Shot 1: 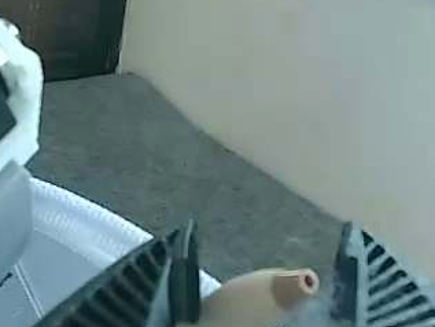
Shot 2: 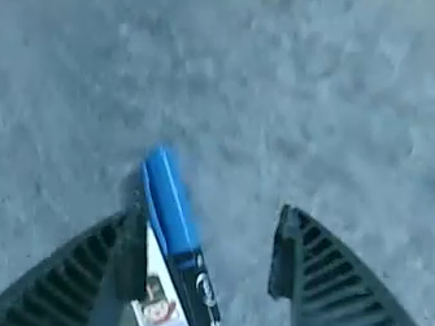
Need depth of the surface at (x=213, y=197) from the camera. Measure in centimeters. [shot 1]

54.2 centimetres

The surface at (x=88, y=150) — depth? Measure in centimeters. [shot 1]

57.6 centimetres

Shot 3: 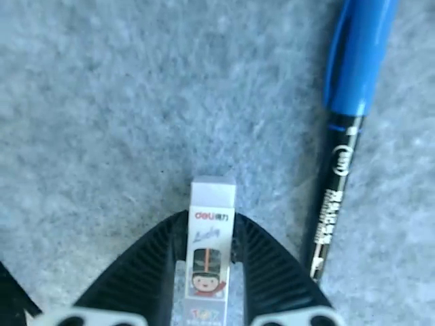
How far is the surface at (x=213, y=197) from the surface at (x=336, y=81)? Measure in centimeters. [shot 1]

14.6 centimetres

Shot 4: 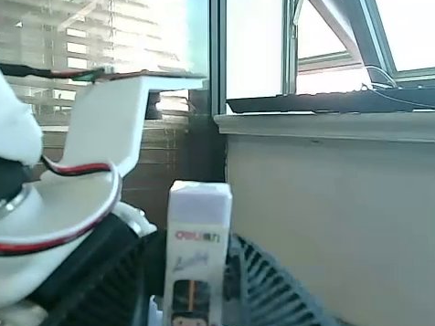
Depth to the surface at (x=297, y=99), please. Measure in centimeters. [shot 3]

10.8 centimetres

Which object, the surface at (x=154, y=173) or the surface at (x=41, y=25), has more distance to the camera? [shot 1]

the surface at (x=41, y=25)

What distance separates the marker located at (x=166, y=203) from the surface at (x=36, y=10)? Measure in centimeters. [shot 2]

10.1 centimetres

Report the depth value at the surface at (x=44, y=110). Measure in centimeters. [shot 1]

62.9 centimetres

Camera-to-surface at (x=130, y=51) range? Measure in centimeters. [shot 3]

10.3 centimetres

